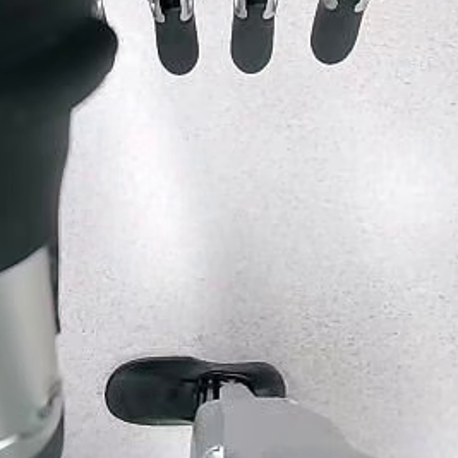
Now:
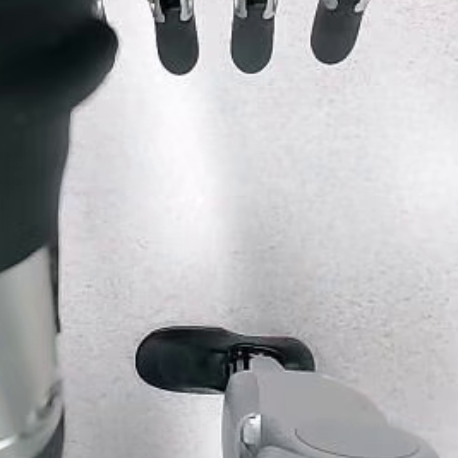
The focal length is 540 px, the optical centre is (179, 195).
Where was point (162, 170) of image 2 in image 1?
[126, 199]
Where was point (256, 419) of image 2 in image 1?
[219, 452]
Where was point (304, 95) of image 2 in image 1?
[263, 120]
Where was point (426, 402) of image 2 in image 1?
[396, 419]
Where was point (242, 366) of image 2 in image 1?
[212, 395]
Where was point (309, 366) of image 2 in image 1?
[279, 390]
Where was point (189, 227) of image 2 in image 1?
[155, 255]
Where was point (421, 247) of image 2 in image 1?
[382, 265]
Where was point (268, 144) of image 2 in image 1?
[230, 170]
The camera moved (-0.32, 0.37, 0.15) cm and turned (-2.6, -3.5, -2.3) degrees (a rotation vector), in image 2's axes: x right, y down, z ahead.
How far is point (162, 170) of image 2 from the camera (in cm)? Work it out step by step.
Same point in image 1: (126, 199)
Lens distortion: small
With the camera's turn undone = (126, 199) rotated by (2.6, 3.5, 2.3) degrees = (159, 173)
Disparity in x = 159 - 162 = -3 px, too small to triangulate
Depth ~ 58.7 cm
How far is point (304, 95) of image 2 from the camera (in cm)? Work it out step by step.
Same point in image 1: (263, 120)
Lens distortion: small
With the camera's turn undone = (263, 120) rotated by (2.6, 3.5, 2.3) degrees = (301, 98)
Disparity in x = 301 - 304 = -3 px, too small to triangulate
Depth ~ 58.5 cm
